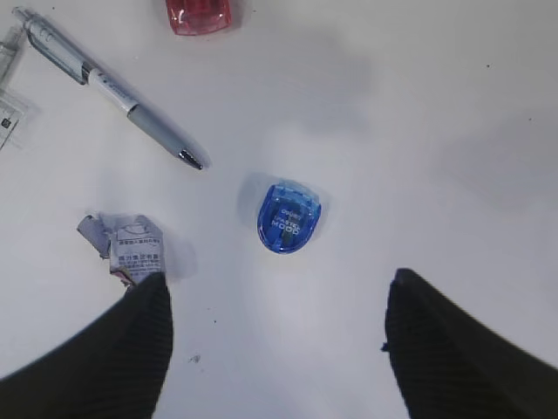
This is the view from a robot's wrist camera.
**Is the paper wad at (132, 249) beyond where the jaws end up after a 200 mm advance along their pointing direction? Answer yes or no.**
No

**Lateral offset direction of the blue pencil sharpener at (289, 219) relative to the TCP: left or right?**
Right

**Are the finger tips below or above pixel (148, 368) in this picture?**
Above

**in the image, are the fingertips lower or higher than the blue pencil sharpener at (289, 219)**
Lower

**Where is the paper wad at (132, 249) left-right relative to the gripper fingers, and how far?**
Left: 8.6 cm

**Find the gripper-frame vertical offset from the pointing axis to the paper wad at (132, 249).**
Down: 6.7 cm

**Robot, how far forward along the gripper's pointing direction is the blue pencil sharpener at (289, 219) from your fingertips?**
13.6 cm

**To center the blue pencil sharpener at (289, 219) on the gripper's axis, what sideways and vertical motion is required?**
Right: 1.1 cm and down: 5.2 cm

